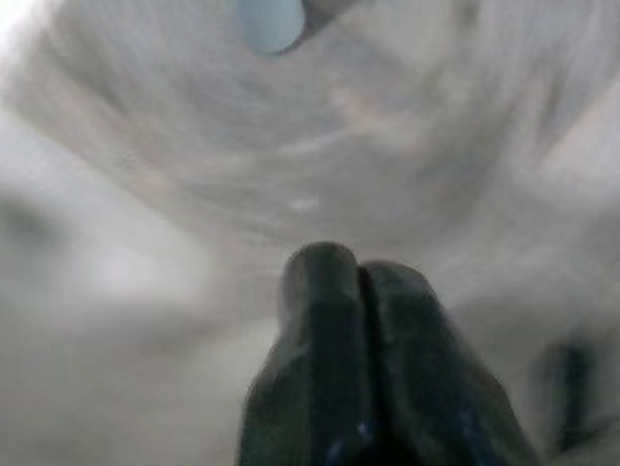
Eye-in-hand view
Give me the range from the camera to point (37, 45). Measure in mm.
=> About 588 millimetres
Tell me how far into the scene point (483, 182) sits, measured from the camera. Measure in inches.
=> About 24.3 inches
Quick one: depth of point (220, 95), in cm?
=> About 59.0 centimetres
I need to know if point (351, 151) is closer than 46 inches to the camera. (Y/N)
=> Y
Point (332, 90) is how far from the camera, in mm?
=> About 596 millimetres
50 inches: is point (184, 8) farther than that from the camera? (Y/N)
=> N
